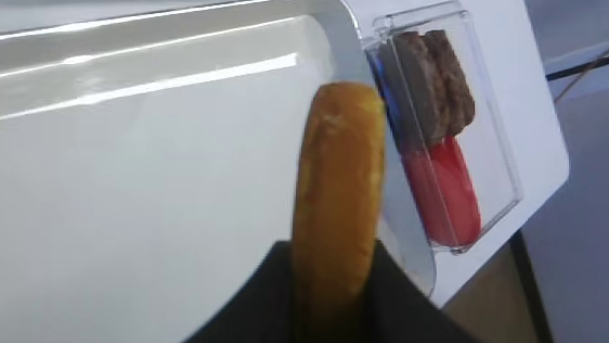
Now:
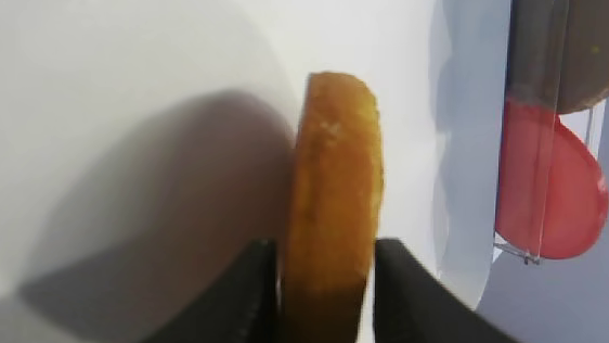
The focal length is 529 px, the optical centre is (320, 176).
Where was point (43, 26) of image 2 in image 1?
[104, 155]
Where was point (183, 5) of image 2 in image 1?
[161, 137]
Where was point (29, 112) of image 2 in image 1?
[103, 187]
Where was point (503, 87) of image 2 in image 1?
[392, 141]
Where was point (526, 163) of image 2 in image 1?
[425, 185]
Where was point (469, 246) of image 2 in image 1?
[416, 254]
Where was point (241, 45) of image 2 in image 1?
[195, 148]
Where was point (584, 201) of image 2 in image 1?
[462, 197]
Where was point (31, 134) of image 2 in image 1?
[105, 196]
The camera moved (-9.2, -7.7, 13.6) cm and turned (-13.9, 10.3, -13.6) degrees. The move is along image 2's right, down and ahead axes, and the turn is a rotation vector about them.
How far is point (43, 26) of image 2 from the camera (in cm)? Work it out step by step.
Match in image 1: (104, 155)
Lens distortion: small
Without the rotation = (104, 155) rotated by (13.9, -10.3, 13.6) degrees = (-3, -57)
Shift in y = -57 − 26 = -83 px
Pixels from centre = -57 − 176 = -233 px
Depth = (focal length × move down − pixels from centre × move ahead) ÷ shift = (529 × (-7.7) − (-233) × 13.6) ÷ (-83) = (-4073.3 − (-3168.8)) ÷ (-83) = -904.5 ÷ (-83) = 10.9 cm
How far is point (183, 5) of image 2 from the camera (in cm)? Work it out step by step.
Match in image 1: (161, 137)
Lens distortion: small
Without the rotation = (161, 137) rotated by (13.9, -10.3, 13.6) degrees = (69, -59)
Shift in x = 69 − 183 = -114 px
Pixels from centre = 69 − 320 = -251 px
Depth = (focal length × move right − pixels from centre × move ahead) ÷ shift = (529 × (-9.2) − (-251) × 13.6) ÷ (-114) = (-4866.8 − (-3413.6)) ÷ (-114) = -1453.2 ÷ (-114) = 12.7 cm
